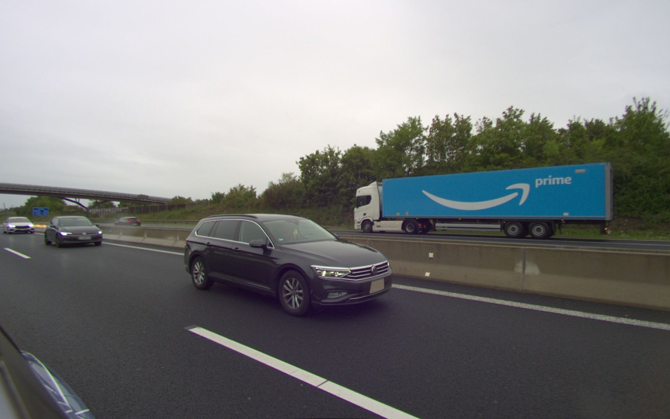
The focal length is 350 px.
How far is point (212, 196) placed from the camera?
219ft

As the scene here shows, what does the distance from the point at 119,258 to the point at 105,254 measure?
195cm

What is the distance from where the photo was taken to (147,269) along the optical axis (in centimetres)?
961

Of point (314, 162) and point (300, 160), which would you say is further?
point (300, 160)

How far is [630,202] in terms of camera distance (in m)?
17.1

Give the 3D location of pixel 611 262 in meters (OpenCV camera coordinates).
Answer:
(4.51, 0.84, 5.57)

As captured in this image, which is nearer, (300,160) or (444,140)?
(444,140)

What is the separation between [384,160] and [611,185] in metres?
19.6

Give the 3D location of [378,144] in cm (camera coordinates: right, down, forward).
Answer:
(523, -667, 3738)

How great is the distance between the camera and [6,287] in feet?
24.5

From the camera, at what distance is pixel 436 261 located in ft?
24.7

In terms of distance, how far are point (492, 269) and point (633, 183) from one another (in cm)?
1571

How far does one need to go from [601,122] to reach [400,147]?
62.3 ft

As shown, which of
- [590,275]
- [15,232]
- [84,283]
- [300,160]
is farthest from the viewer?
[300,160]

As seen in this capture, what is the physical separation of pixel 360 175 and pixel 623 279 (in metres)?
35.3

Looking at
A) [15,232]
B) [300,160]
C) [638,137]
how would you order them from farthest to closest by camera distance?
[300,160] > [15,232] > [638,137]

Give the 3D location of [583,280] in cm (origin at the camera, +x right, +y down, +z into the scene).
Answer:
(421, 116, 578)

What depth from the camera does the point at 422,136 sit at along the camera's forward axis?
36.1 meters

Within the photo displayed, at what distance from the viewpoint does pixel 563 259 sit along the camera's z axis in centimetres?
602

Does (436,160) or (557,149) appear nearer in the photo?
(557,149)

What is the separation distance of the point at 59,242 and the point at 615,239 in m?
29.7

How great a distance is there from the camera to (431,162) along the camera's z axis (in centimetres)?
3530

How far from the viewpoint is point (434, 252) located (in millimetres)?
7574
